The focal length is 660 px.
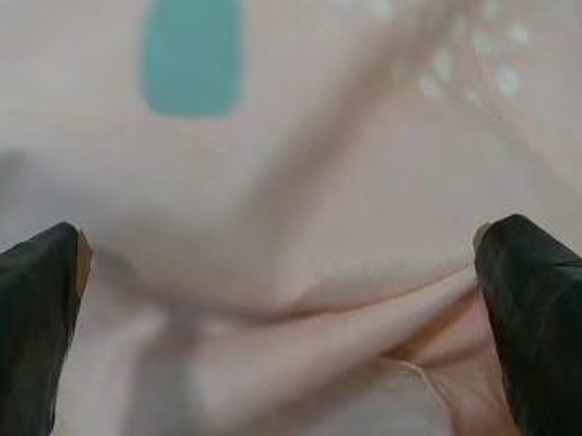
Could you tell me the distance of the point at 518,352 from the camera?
0.313 ft

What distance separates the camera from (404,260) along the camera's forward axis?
0.129m

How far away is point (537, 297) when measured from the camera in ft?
0.292

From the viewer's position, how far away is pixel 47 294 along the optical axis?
0.291 ft

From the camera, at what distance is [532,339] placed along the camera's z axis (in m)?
0.091

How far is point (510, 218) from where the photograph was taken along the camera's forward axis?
0.348 feet

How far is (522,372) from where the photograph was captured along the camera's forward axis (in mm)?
95

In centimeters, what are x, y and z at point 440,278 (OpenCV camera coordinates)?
(2.6, 1.1, 12.2)

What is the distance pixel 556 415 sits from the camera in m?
0.086

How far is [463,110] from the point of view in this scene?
0.508ft
